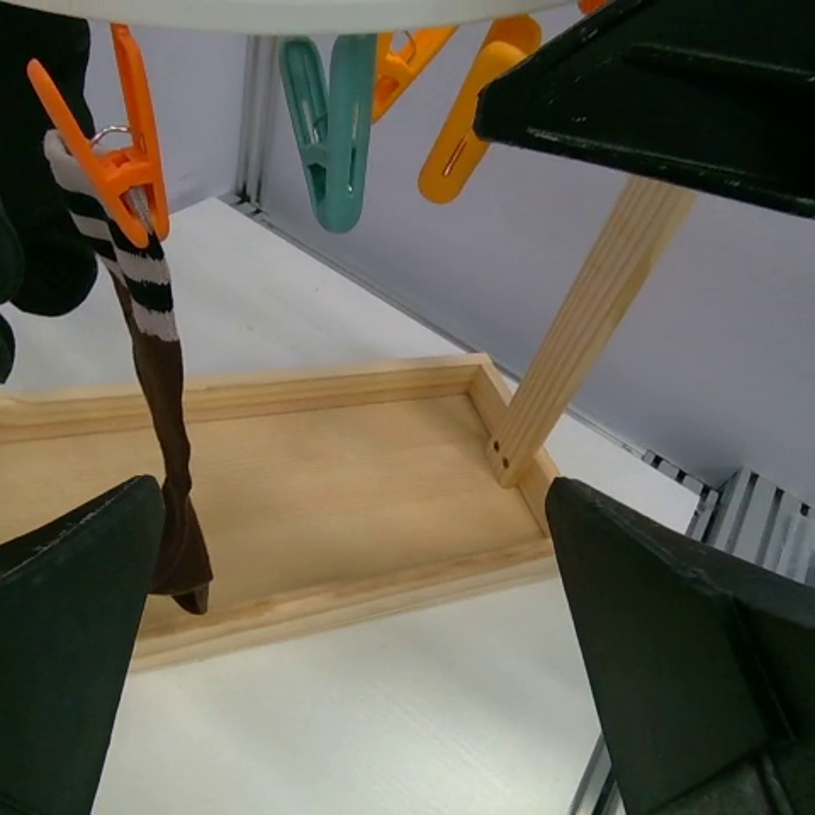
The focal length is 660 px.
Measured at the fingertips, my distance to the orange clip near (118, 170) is five inches.
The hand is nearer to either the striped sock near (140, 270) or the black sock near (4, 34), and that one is the striped sock.
